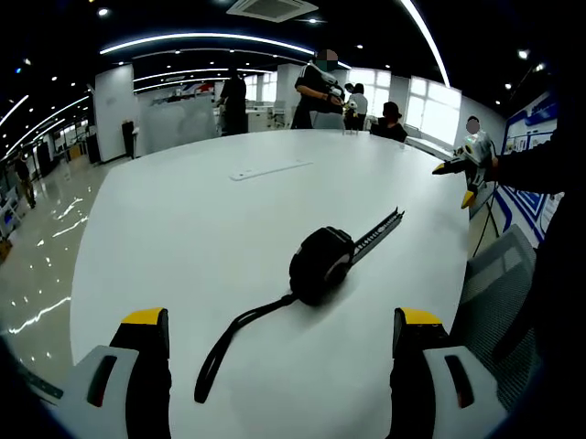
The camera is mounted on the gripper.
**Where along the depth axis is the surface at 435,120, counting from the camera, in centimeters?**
336.6

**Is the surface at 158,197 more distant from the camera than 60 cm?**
Nope

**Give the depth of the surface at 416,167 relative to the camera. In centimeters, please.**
87.6

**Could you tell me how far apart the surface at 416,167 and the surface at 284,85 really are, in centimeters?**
574.7

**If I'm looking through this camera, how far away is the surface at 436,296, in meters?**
0.233

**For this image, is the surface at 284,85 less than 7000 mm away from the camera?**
Yep

